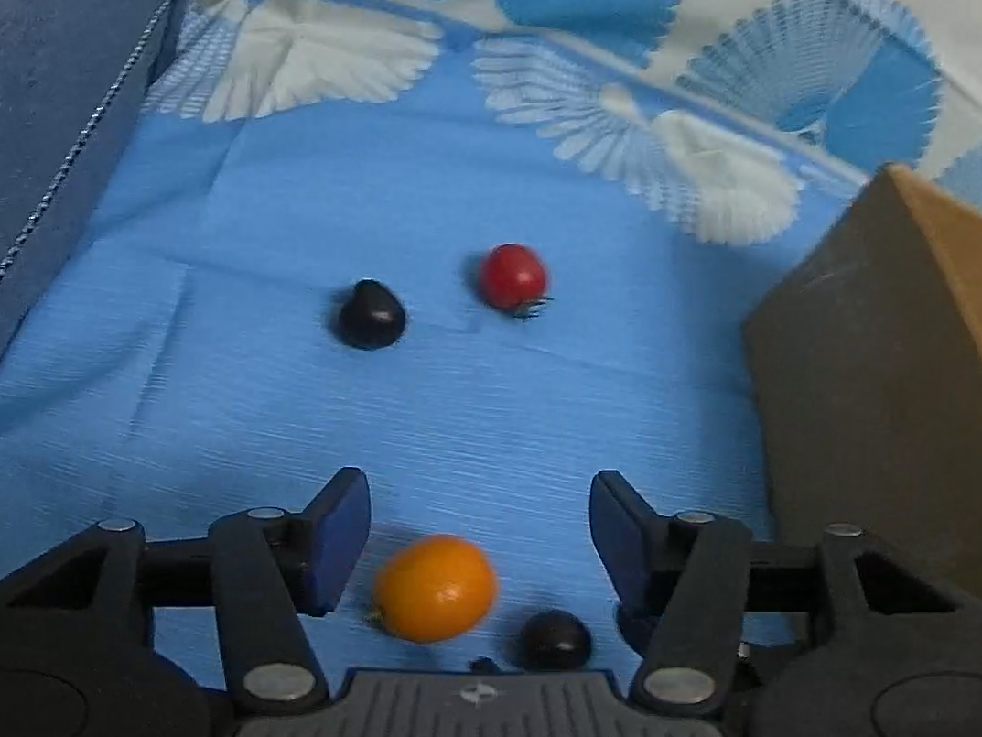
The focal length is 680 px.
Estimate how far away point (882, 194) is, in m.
0.289
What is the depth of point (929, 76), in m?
0.482
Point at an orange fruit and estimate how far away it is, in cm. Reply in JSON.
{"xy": [434, 585], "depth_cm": 20.6}
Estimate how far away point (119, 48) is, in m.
0.275
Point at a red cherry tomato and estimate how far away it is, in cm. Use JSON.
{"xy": [513, 276], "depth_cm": 31.5}
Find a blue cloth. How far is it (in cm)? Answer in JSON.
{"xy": [284, 402], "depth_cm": 25.8}
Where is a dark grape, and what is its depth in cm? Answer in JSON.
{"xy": [555, 637], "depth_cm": 21.8}
